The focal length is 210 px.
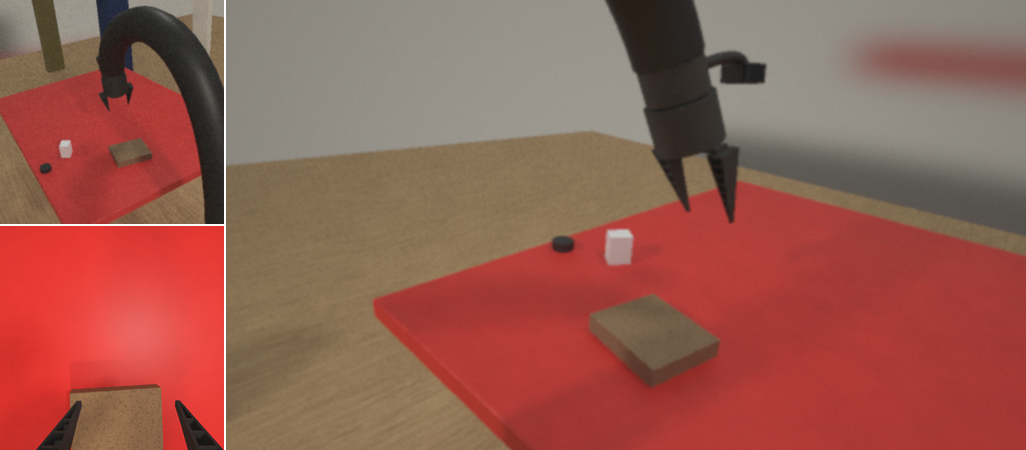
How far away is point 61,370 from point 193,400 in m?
0.20

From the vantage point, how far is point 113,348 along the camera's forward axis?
0.31 m

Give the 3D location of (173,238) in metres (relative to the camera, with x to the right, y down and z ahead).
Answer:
(0.096, -0.154, 0.322)

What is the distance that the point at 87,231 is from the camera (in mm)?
312

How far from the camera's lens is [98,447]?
11.21 inches

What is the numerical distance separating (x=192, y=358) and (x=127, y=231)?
217 mm

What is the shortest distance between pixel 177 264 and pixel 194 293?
0.05 metres

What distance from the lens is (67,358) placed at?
308 mm

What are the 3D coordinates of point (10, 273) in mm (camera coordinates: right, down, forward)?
(-142, -91, 303)

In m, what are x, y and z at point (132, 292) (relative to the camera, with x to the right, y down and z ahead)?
(0.031, -0.069, 0.316)

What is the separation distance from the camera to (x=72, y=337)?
0.31m

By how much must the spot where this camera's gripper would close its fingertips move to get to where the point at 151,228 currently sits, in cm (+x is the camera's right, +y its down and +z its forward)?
(4.8, -21.6, 16.5)

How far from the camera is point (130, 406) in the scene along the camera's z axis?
0.29m

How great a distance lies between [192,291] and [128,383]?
173mm

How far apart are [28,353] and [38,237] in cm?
16.5

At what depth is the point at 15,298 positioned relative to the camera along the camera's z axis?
0.995 feet

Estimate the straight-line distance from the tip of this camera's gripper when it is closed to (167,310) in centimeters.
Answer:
20.2

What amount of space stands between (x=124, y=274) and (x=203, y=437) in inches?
9.89

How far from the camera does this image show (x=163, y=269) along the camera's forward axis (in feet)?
1.05

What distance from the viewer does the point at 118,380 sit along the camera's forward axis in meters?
0.31
